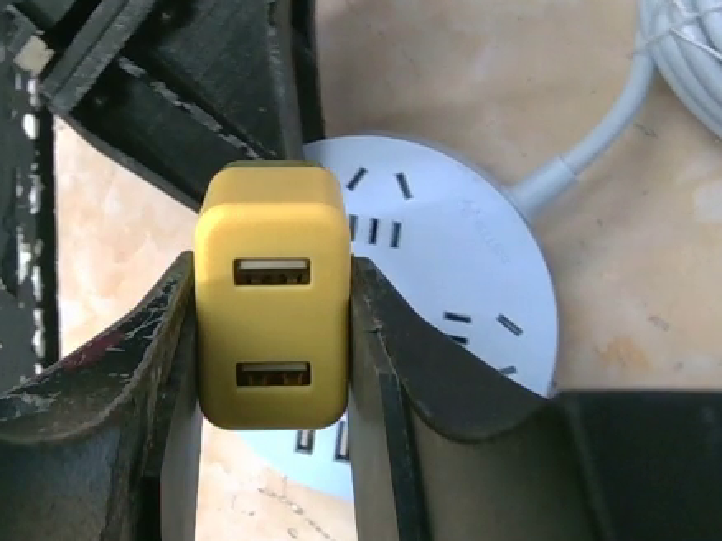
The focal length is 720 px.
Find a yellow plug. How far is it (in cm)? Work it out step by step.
Pixel: (271, 248)
Opposite edges: (272, 162), (272, 428)
Size in the image = 428 - 162 = 266 px
Real size: about 4.7 cm
Depth = focal length * real size / size in the image = 720 * 4.7 / 266 = 12.7 cm
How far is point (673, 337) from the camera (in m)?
0.213
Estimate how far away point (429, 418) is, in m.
0.068
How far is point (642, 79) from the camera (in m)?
0.212
